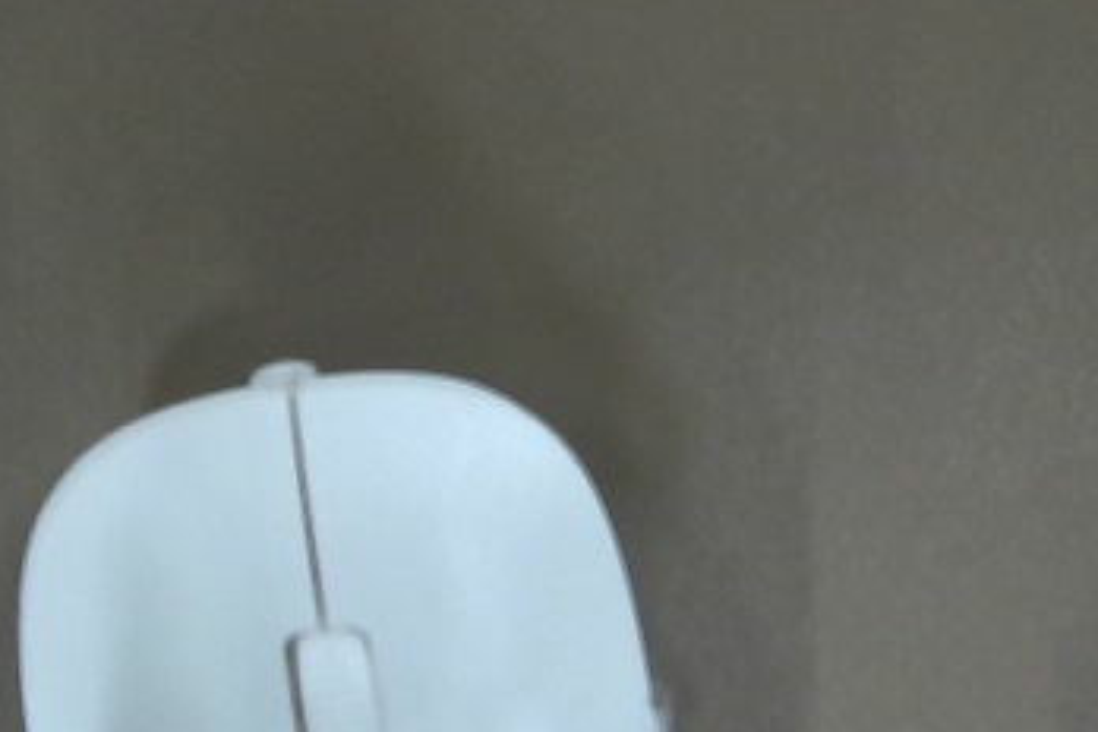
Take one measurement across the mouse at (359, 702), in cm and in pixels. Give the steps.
Actual size ≈ 5.7 cm
Opposite edges: (23, 702), (657, 702)
Size in the image = 657 - 23 = 634 px
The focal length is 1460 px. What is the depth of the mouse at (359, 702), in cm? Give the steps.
Distance = focal length * actual size / size in the image = 1460 * 5.7 / 634 = 13.1 cm
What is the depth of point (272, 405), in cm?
12.4
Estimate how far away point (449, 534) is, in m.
0.13
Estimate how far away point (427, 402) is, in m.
0.12
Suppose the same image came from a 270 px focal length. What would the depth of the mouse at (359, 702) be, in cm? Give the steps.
Distance = focal length * actual size / size in the image = 270 * 5.7 / 634 = 2.4 cm
